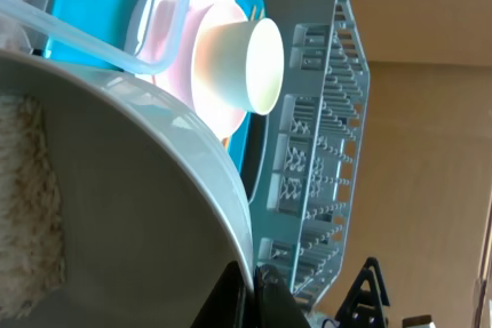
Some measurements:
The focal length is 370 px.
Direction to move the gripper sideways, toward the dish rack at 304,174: right.
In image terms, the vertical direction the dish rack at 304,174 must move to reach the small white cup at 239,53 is up.
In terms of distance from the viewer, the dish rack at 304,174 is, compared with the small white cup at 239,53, farther.
